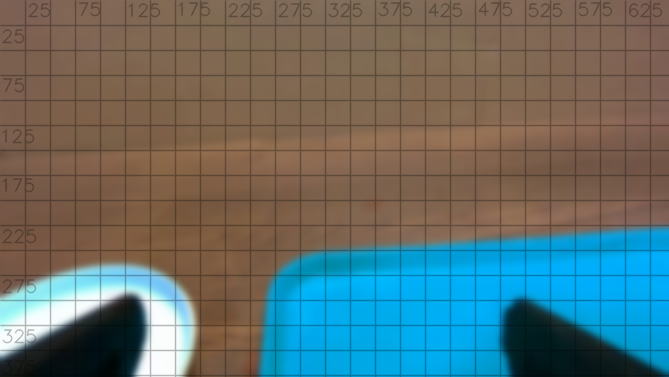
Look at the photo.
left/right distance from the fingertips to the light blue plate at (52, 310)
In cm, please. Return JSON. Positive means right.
{"right_cm": -22.1}
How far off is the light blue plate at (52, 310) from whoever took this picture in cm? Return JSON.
{"result_cm": 29.6}
